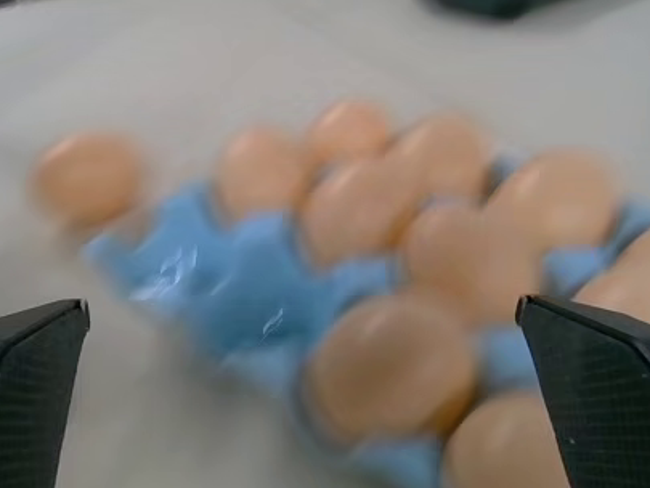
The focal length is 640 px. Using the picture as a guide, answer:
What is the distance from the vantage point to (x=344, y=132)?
0.271 m

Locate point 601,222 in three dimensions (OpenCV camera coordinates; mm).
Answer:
(94, -7, 224)

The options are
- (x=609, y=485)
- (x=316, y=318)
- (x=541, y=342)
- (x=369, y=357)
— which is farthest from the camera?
(x=316, y=318)

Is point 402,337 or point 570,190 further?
point 570,190

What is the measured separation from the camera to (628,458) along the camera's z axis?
2.96 inches

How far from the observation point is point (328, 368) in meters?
0.165

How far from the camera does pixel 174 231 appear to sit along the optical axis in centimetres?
23.7

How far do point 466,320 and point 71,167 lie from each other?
0.590ft

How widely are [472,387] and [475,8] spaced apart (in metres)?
0.409

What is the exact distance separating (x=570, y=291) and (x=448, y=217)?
1.66 inches

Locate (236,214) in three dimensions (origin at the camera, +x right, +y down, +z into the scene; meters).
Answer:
(-0.034, -0.011, 0.241)

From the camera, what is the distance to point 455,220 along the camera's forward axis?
0.196m

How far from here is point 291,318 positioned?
0.689 ft

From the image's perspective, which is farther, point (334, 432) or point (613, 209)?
point (613, 209)

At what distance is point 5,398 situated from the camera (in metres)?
0.067

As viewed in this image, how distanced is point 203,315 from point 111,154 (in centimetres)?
11.5

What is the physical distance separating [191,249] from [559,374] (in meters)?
0.166

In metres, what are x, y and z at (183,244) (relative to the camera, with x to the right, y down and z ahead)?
(-0.053, 0.000, 0.236)

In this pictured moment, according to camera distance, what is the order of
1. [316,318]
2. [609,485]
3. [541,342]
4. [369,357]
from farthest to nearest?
1. [316,318]
2. [369,357]
3. [541,342]
4. [609,485]

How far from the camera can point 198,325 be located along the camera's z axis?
0.636 feet

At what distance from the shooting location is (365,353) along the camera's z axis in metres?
0.161

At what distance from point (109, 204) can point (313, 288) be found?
0.118 meters
